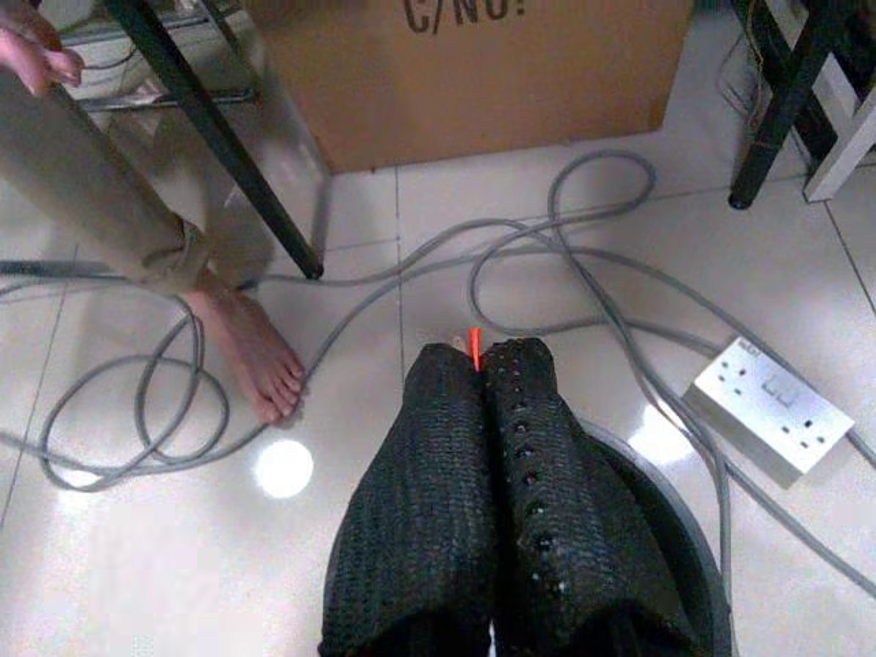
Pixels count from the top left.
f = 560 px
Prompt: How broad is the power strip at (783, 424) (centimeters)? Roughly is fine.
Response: 9 centimeters

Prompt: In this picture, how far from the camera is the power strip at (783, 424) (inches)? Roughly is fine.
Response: 22 inches

